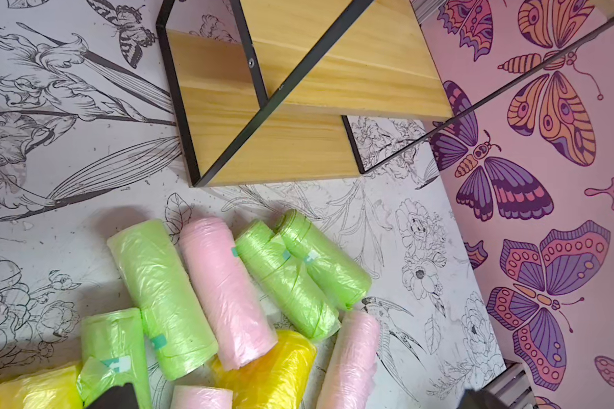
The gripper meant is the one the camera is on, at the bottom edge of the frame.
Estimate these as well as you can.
Q: At what distance from the camera does the lime green roll near (335, 271) appear?
A: ~42.2 cm
Q: At what distance from the camera does the pink roll near (216, 269) appear?
A: ~33.9 cm
Q: From the jaws, how far left or right is the lime green roll near (335, 271)?
A: Right 4.2 cm
Q: Identify whether the pink roll near (216, 269) is left or right of the gripper in the image.
A: Left
